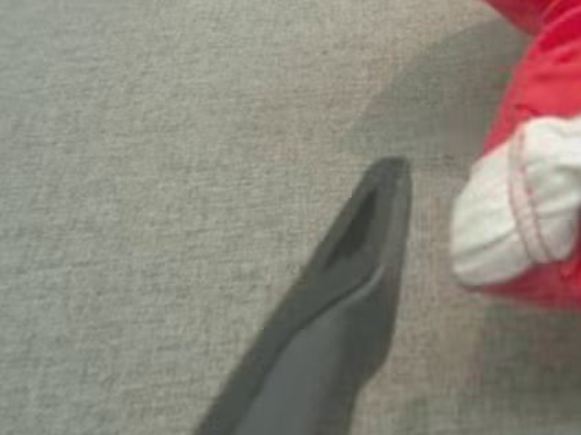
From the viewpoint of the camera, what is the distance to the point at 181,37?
0.243 meters

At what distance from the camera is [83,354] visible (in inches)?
6.81

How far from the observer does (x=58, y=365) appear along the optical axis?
173 millimetres

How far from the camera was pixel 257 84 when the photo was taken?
0.219m

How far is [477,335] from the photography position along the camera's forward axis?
0.499 ft

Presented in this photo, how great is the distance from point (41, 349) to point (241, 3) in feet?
0.444

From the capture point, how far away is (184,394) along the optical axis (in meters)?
0.162

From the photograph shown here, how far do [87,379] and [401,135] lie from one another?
9.7cm

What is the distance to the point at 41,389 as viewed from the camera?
17.1 cm

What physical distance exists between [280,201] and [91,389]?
6.1 centimetres

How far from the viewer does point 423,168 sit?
0.183 meters

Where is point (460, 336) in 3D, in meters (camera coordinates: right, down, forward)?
(0.038, 0.028, 0.153)

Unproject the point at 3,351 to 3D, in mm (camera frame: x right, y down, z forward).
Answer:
(-63, 30, 179)

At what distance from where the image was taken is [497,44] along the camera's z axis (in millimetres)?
209

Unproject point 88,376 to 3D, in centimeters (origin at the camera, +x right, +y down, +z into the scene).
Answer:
(-4.3, 3.5, 16.9)
